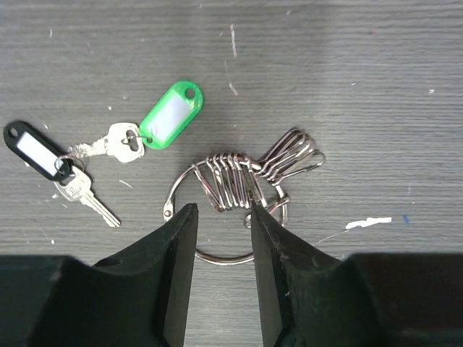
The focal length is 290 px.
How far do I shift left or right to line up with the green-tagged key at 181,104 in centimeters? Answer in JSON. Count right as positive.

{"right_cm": -2.6}

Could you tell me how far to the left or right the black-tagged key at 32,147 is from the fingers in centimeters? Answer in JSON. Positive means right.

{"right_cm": -12.4}

